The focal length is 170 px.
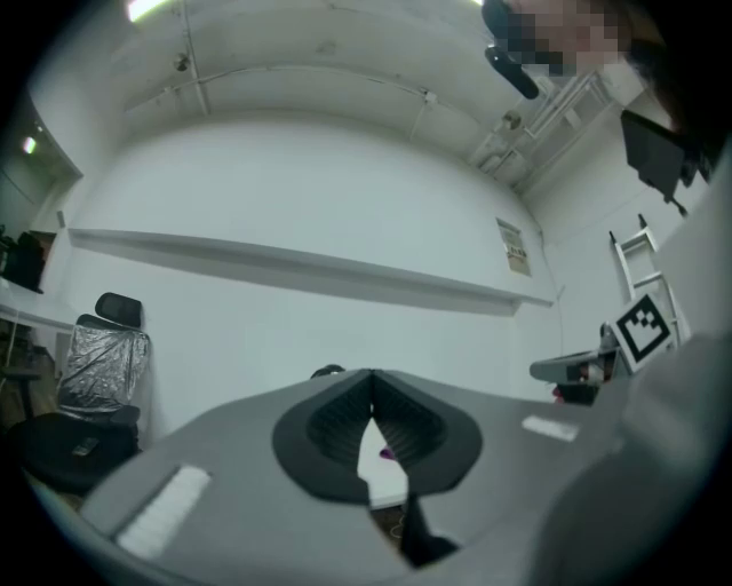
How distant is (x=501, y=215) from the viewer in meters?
1.133

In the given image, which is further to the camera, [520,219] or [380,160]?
[520,219]

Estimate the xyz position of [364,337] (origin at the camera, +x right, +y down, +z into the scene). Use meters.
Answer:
(-0.010, 0.212, 0.769)

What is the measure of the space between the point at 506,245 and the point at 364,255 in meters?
1.095

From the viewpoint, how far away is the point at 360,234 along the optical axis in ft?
2.398

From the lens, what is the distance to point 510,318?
100.9 cm

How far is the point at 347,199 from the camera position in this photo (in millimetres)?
774

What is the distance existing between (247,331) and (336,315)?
0.405 m

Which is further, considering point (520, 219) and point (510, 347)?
point (520, 219)

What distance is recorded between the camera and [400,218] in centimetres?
81.7

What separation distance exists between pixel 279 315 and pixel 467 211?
4.163ft

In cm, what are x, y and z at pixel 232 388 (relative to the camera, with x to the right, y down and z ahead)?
(-57.1, 41.9, 56.8)

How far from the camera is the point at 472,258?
0.869 meters

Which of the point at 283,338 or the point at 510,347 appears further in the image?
the point at 510,347

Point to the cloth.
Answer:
(387, 453)

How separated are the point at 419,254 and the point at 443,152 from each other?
119.9cm

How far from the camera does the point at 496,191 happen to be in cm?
125.9

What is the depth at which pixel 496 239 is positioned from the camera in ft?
3.293
